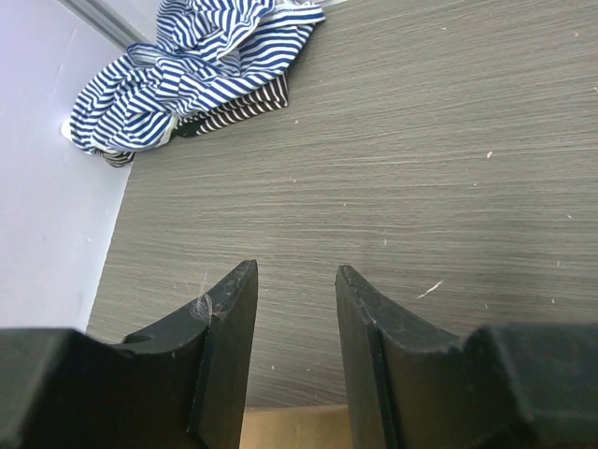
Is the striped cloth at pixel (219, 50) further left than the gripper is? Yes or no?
Yes.

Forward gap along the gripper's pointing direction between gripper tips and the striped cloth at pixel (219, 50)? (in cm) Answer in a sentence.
Along the gripper's pointing direction, the striped cloth at pixel (219, 50) lies ahead of the fingertips by 31.6 centimeters.

